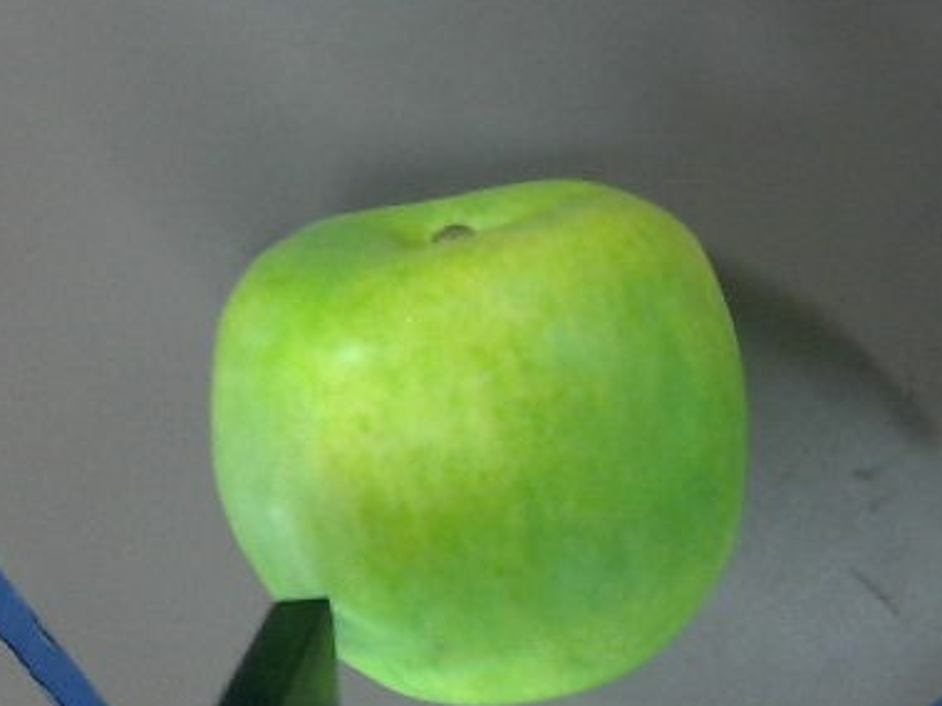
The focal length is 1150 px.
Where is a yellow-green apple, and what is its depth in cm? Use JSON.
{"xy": [482, 442], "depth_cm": 14.5}
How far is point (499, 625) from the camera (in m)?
0.149
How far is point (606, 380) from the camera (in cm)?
15.0
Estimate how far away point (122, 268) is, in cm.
22.8
